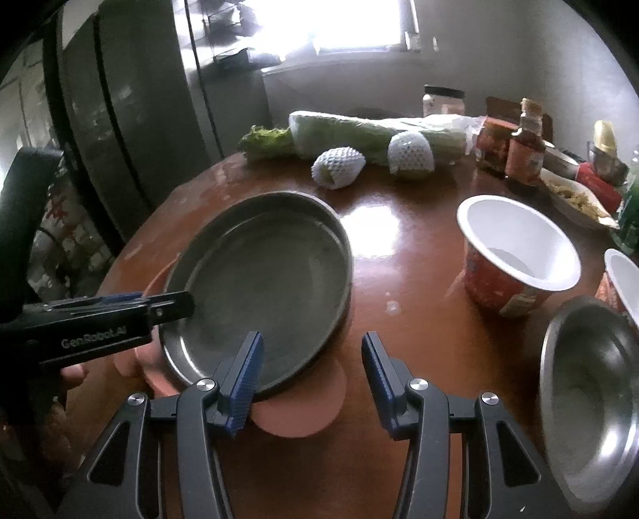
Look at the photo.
Pixel <258, 207> sits 18 cm from the camera.
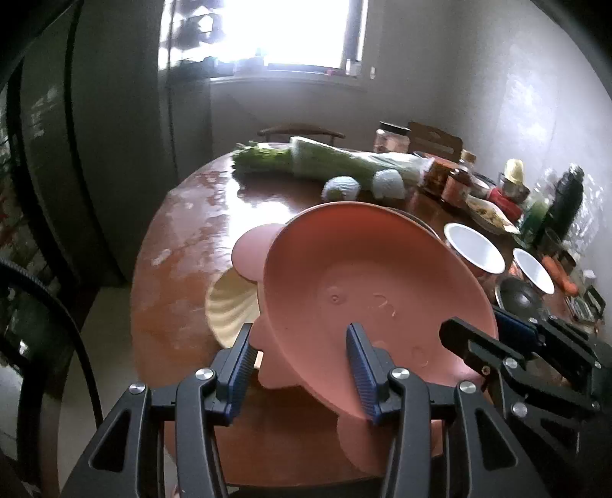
Pixel <292, 118> sits 118 cm from the camera.
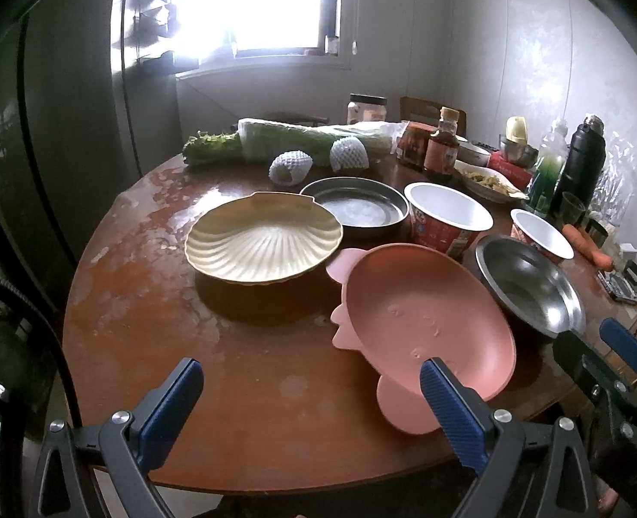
Pixel <466, 411> sits 7 cm from the camera.
